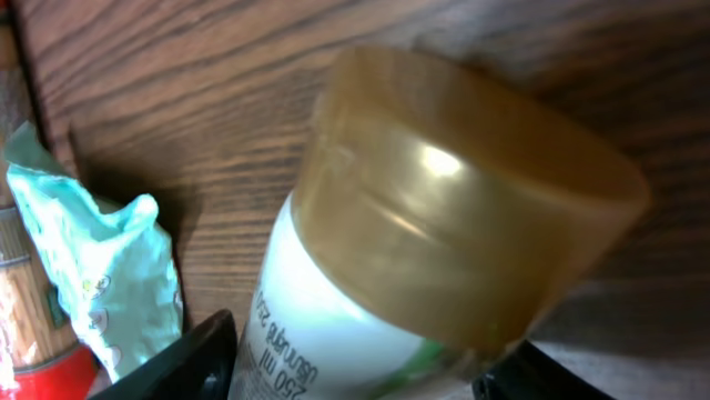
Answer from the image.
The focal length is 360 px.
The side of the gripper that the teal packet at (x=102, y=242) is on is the left.
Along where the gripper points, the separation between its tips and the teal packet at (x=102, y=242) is 0.03 m.
